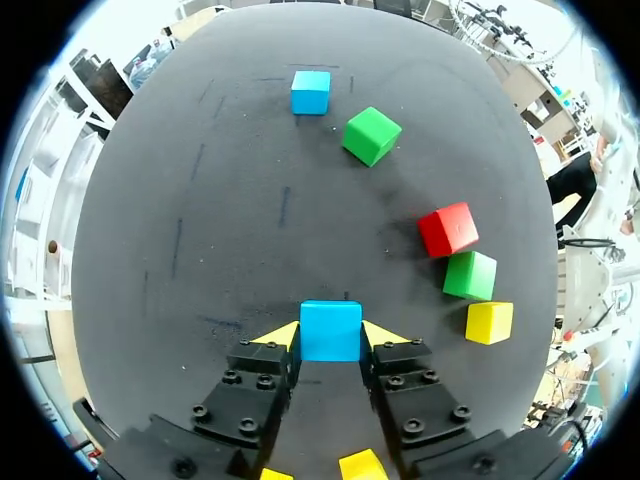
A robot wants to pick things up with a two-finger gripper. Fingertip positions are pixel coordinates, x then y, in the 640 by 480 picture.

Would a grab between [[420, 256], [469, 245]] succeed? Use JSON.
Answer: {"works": false, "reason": "blocked"}

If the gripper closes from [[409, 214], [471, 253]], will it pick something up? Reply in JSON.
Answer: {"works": false, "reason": "blocked"}

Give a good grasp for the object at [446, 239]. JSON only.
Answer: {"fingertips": [[413, 279], [452, 190]]}

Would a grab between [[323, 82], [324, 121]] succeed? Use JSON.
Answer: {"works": true}

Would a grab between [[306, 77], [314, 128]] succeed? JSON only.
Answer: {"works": true}

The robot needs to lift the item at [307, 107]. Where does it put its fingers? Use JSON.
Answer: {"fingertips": [[282, 99], [339, 101]]}

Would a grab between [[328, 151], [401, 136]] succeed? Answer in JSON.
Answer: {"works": true}

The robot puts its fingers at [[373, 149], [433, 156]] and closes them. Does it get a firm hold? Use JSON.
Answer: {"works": false, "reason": "finger_hits_object"}

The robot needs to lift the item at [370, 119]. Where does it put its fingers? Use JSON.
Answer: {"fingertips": [[343, 124], [394, 164]]}

